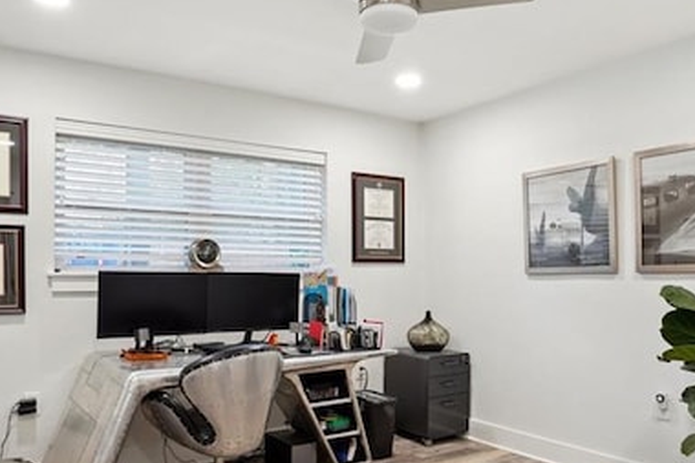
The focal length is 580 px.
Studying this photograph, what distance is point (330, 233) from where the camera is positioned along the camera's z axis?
14.6 feet

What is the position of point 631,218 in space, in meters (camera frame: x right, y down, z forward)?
(1.70, -0.07, 3.49)

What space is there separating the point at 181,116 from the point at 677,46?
3.01 metres

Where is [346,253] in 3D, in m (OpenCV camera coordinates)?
(-0.01, 0.18, 4.52)

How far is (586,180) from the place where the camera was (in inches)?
147

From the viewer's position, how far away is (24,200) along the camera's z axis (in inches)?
131

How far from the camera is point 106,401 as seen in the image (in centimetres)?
273

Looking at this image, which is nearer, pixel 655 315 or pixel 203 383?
pixel 203 383

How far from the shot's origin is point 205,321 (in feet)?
11.5

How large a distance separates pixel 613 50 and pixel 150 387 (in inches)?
124

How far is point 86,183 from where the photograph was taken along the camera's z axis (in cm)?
360

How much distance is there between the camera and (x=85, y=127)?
3.59 metres

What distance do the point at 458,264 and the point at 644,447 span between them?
6.16 ft

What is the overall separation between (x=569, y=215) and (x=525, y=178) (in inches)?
17.9

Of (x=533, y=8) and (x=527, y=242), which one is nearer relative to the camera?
(x=533, y=8)

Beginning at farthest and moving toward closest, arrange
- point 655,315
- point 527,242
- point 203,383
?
point 527,242 → point 655,315 → point 203,383

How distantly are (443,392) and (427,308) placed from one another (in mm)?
858

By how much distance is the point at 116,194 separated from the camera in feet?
12.1

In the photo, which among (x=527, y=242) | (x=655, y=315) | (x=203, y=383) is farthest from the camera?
(x=527, y=242)

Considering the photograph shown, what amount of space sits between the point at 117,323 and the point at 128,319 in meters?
0.06

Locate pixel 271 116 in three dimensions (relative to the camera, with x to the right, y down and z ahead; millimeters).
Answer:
(-544, -815, 4276)

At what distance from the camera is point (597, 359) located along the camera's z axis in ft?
11.8

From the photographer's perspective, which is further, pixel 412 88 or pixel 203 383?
pixel 412 88
